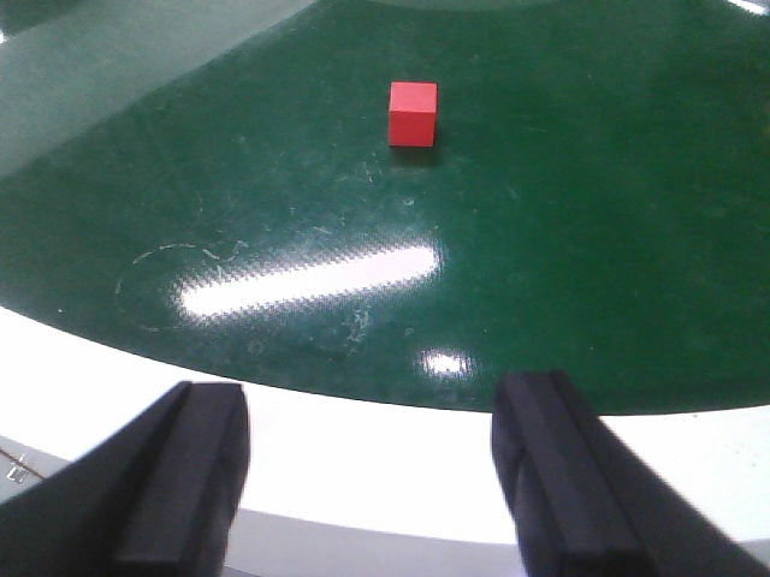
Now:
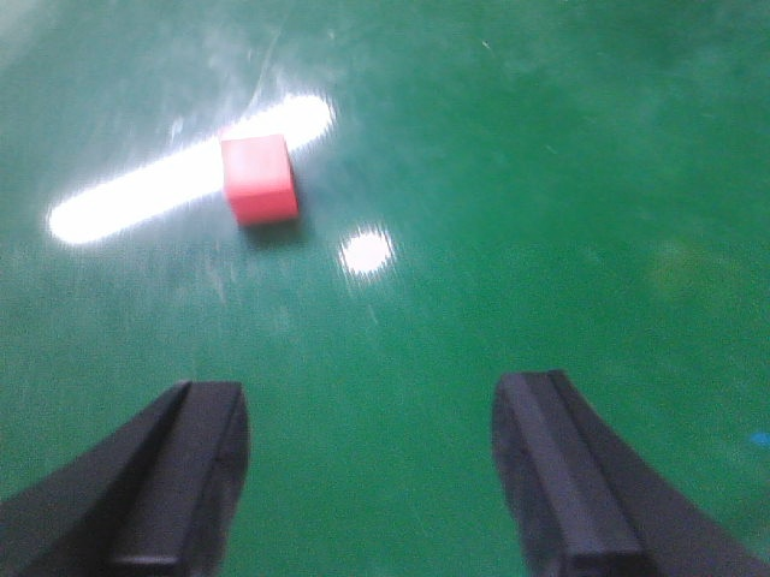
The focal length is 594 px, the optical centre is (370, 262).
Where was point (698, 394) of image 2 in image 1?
[732, 304]
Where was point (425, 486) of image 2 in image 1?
[496, 318]
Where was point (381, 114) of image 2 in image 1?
[506, 100]
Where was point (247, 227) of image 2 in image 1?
[396, 145]
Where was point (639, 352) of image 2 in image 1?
[685, 268]
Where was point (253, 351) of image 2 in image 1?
[384, 218]
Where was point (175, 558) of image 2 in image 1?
on the gripper
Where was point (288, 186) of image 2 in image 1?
[433, 116]
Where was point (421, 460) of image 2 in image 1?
[496, 303]
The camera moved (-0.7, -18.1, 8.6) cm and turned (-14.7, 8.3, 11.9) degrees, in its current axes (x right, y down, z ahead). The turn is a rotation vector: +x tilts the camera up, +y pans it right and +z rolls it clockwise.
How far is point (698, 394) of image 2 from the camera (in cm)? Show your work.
Match in image 1: (732, 304)
Lens distortion: small
Without the rotation = (732, 304) rotated by (14.7, -8.3, -11.9) degrees = (617, 89)
Shift in y = 89 - 394 = -305 px
Pixels from centre = 89 - 262 = -173 px
Depth = (focal length * move down - pixels from centre * move ahead) / shift = (594 * (-18.1) - (-173) * 8.6) / (-305) = (-10751.4 - (-1487.8)) / (-305) = -9263.6 / (-305) = 30.4 cm
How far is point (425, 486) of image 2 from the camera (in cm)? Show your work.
Match in image 1: (496, 318)
Lens distortion: small
Without the rotation = (496, 318) rotated by (14.7, -8.3, -11.9) degrees = (402, 148)
Shift in y = 148 - 486 = -338 px
Pixels from centre = 148 - 262 = -114 px
Depth = (focal length * move down - pixels from centre * move ahead) / shift = (594 * (-18.1) - (-114) * 8.6) / (-338) = (-10751.4 - (-980.4)) / (-338) = -9771 / (-338) = 28.9 cm
